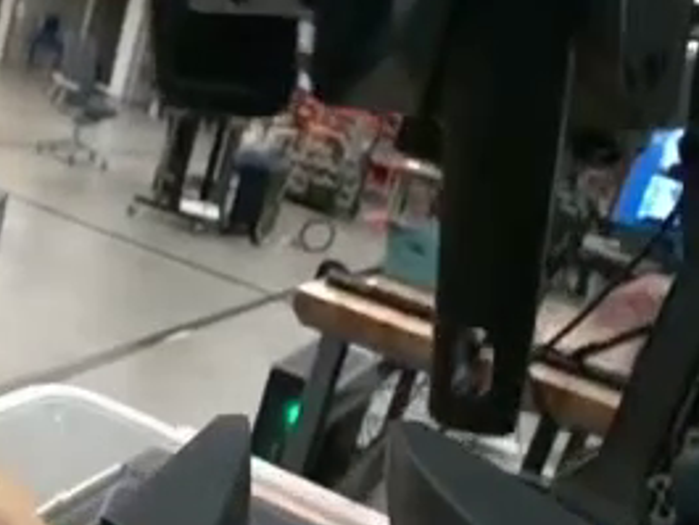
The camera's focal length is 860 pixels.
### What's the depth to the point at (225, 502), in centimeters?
7.8 cm.

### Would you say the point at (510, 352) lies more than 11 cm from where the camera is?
Yes.

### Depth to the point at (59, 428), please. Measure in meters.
0.556 m.

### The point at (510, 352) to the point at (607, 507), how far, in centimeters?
46.8 cm.

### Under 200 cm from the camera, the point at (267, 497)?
Yes.

